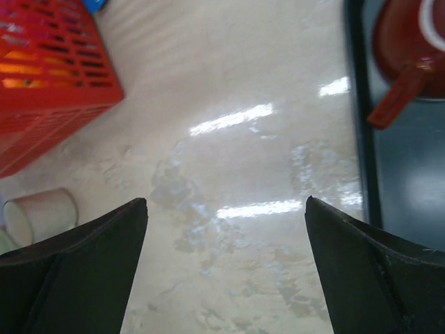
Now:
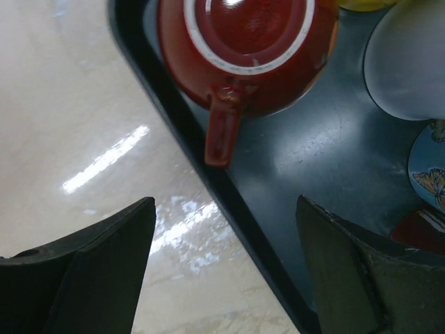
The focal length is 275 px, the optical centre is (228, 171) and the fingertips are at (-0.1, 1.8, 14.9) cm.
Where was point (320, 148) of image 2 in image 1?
out of view
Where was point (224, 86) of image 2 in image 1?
[425, 58]
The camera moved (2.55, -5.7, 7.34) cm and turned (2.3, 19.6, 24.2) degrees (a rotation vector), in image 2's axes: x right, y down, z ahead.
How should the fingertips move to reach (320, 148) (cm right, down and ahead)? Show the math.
Same point in image 1: out of view, so can't triangulate
Estimated depth ≈ 21.6 cm
Right of the camera = (x - centre x) · depth / focal length = (320 - 228) · 21.6 / 275 = 7.2 cm
Down from the camera = (y - centre y) · depth / focal length = (148 - 171) · 21.6 / 275 = -1.8 cm
Offset = (right, down, depth) - fingertips = (7.2, -1.8, 21.6) - (-0.1, 1.8, 14.9) = (7.3, -3.6, 6.7) cm
Between the fingers? no
